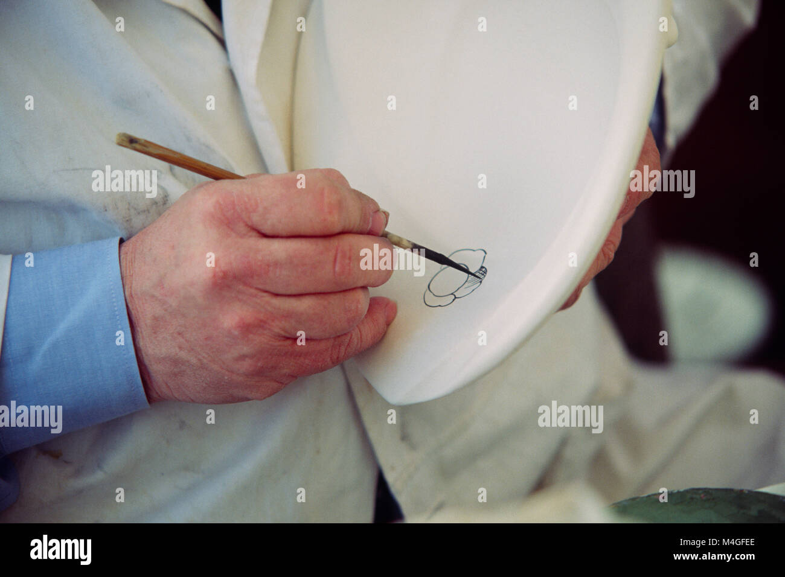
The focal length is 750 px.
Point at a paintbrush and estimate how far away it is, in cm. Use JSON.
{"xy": [224, 176], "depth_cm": 37.6}
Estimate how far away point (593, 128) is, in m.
0.36
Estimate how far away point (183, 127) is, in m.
0.41
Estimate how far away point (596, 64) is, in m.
0.36
